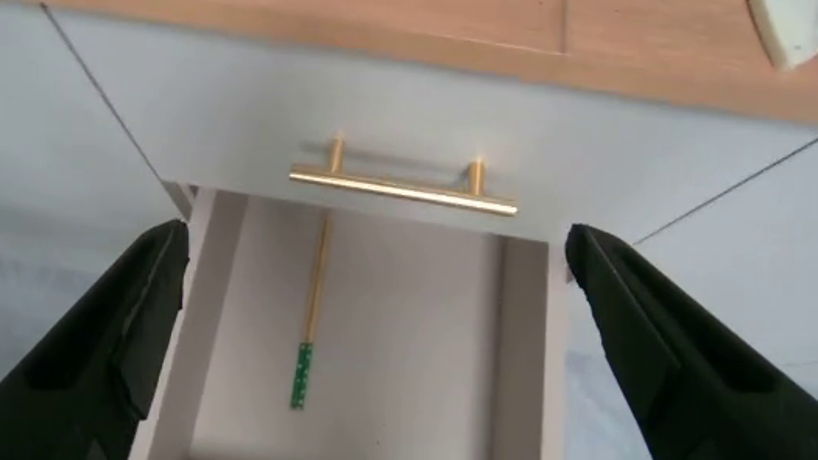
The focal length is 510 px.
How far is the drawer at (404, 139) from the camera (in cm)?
36.0
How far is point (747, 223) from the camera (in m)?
0.420
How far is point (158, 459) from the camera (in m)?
0.447
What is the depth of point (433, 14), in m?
0.252
